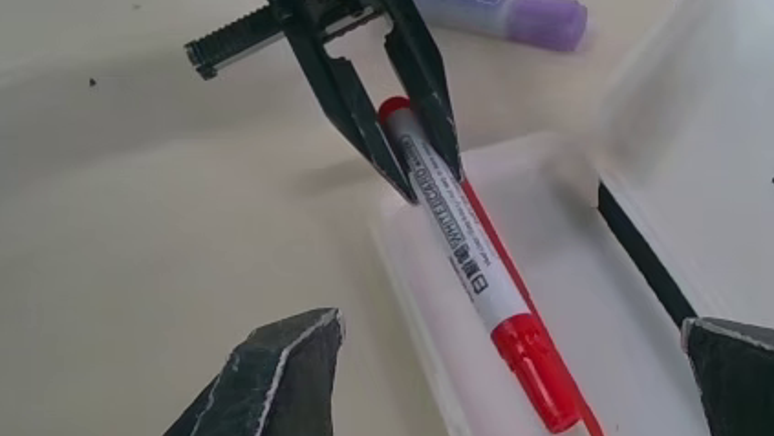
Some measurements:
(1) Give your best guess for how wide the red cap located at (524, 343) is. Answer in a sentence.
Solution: A grasp on the red cap located at (524, 343) requires a jaw opening of about 1.3 cm.
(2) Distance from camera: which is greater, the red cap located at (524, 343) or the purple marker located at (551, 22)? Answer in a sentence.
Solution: Between the red cap located at (524, 343) and the purple marker located at (551, 22), the object deeper in the scene is the purple marker.
